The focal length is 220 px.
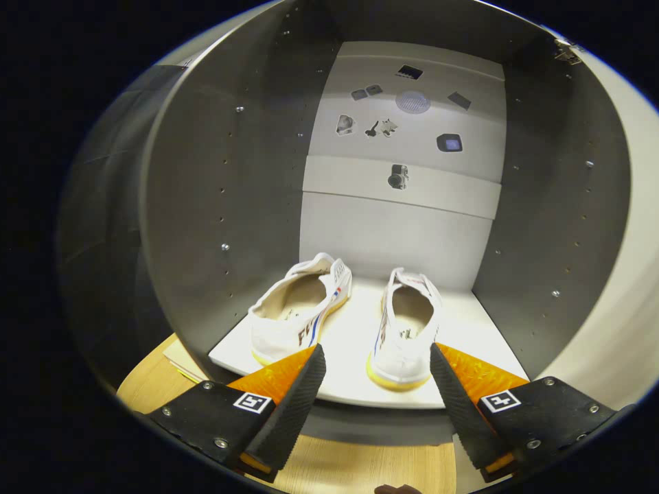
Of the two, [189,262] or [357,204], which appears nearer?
[189,262]

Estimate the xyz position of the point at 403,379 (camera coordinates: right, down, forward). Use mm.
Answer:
(57, 132, 154)

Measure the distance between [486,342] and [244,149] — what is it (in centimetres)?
38.9

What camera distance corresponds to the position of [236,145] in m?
0.193

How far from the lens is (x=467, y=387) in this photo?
7.0 cm

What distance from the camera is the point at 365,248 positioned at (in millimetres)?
395

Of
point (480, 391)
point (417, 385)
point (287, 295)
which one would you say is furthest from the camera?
point (287, 295)

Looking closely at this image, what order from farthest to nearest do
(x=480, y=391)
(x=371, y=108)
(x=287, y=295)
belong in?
1. (x=371, y=108)
2. (x=287, y=295)
3. (x=480, y=391)

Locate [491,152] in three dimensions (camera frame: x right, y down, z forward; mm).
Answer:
(267, -196, 281)

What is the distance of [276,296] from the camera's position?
0.817 ft

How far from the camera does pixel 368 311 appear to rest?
30.2 centimetres

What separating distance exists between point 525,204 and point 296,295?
0.347m

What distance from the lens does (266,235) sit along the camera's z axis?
30.2cm

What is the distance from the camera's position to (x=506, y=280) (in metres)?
0.242

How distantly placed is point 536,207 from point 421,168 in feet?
0.646

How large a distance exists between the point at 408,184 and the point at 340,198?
0.118 metres

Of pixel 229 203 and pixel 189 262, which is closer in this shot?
pixel 189 262

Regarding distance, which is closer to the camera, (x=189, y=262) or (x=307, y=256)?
(x=189, y=262)

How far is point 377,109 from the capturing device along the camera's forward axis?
322mm

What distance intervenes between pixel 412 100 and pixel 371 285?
15.61 inches

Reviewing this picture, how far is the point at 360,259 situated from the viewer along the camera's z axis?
1.325 ft

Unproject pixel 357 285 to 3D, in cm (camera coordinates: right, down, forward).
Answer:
(4.7, 7.7, 38.5)

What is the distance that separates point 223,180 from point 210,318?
0.510 ft
